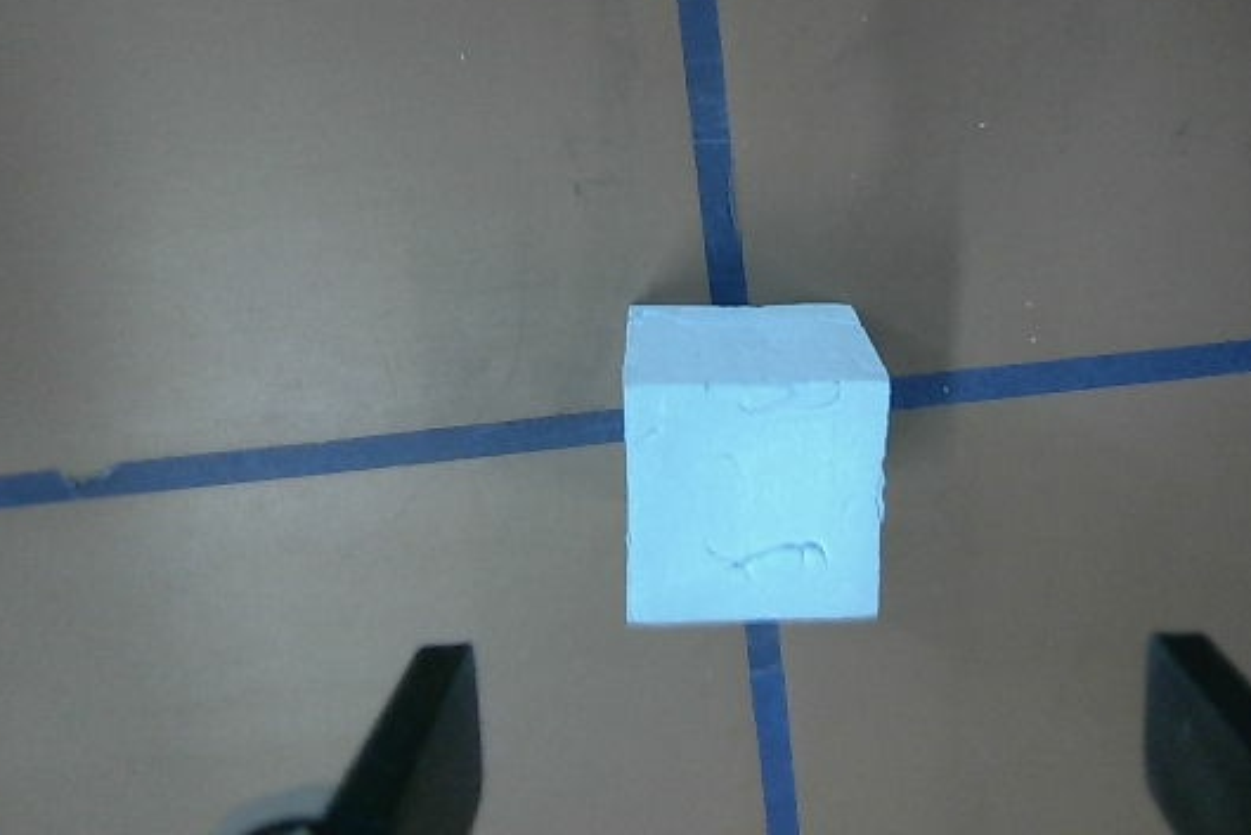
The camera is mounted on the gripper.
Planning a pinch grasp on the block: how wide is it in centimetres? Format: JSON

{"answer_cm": 5.6}

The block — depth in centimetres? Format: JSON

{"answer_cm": 23.9}

